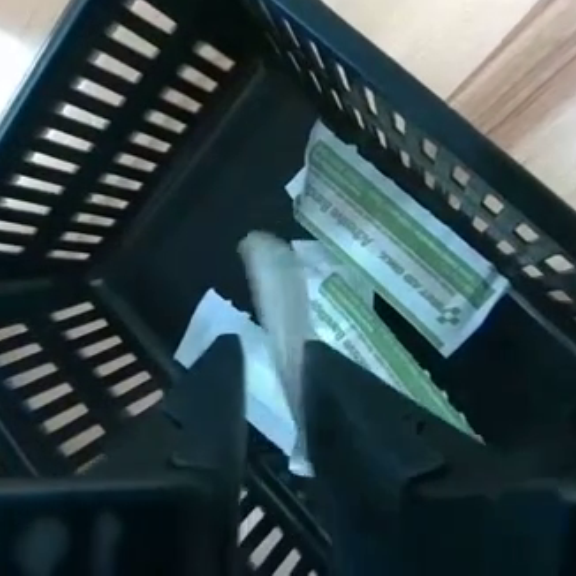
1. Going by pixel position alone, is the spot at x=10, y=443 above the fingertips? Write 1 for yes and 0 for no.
0
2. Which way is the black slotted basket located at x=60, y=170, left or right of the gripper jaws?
Left
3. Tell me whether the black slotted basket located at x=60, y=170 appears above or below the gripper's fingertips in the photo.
Above
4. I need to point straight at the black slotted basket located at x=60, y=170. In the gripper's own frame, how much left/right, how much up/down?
Left by 5.0 centimeters / up by 2.9 centimeters
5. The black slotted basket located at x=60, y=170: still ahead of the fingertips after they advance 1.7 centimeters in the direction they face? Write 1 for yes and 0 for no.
1
